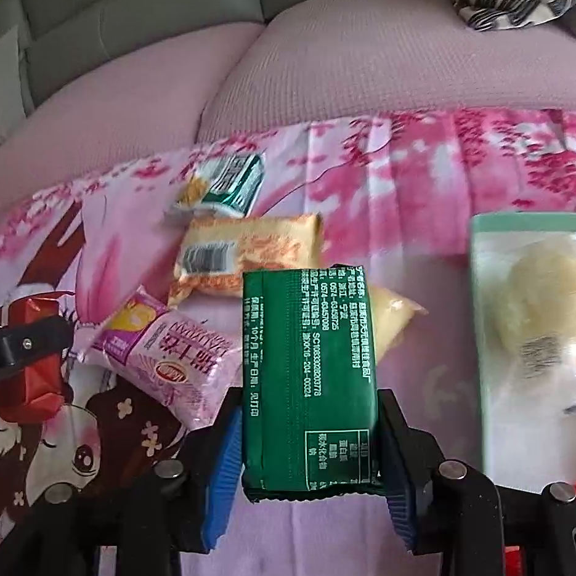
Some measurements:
The real-world width of the green snack packet @ (308, 375) is close to 39 mm.
Comparing the green snack packet @ (308, 375) with the orange-patterned packet @ (246, 251), the nearer to the camera is the green snack packet.
